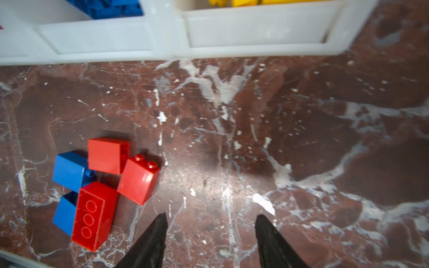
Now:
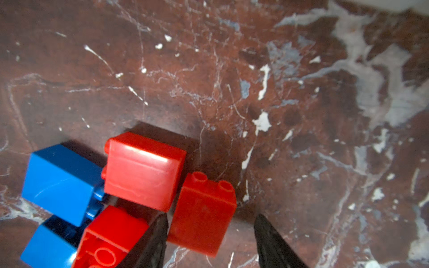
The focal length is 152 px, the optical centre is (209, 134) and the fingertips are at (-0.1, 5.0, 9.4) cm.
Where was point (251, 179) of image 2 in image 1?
[166, 151]
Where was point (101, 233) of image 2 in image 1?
[87, 190]
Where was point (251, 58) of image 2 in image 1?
[148, 87]
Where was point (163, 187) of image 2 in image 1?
[115, 160]
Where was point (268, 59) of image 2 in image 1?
[155, 85]
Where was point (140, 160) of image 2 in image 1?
[102, 147]
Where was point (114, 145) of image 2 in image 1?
[90, 142]
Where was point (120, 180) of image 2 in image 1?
[95, 160]
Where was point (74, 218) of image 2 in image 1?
[76, 188]
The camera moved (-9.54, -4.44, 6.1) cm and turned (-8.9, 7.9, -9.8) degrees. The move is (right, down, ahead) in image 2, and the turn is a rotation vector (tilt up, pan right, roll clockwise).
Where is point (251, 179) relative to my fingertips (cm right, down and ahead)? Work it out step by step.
Same point in image 1: (166, 151)
Lens distortion: small
Without the rotation = (166, 151) rotated by (8.9, -7.9, 9.8) degrees = (142, 118)
Shift in x = 142 - 251 = -109 px
Pixels from centre = 142 - 209 = -67 px
Depth = (focal length · move right - pixels from centre · move ahead) / shift = (152 · (-9.54) - (-67) · 6.1) / (-109) = (-1450.08 - (-408.7)) / (-109) = -1041.38 / (-109) = 9.6 cm
Right of the camera ≈ 2.7 cm
Down from the camera ≈ 2.6 cm
From the fingertips = (right, down, depth) - fingertips = (2.7, 2.6, 9.6) - (-0.1, 5.0, 9.4) = (2.8, -2.4, 0.2) cm
Between the fingers? no
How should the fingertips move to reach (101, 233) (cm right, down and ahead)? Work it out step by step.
Same point in image 1: (87, 190)
Lens distortion: small
Without the rotation = (87, 190) rotated by (8.9, -7.9, 9.8) degrees = (47, 145)
Shift in y = 145 - 233 = -88 px
Pixels from centre = 145 - 134 = 11 px
Depth = (focal length · move down - pixels from centre · move ahead) / shift = (152 · (-4.44) - 11 · 6.1) / (-88) = (-674.88 - 67.1) / (-88) = -741.98 / (-88) = 8.4 cm
Right of the camera ≈ -6.0 cm
Down from the camera ≈ 5.2 cm
From the fingertips = (right, down, depth) - fingertips = (-6.0, 5.2, 8.4) - (-0.1, 5.0, 9.4) = (-5.9, 0.2, -1.0) cm
Between the fingers? no
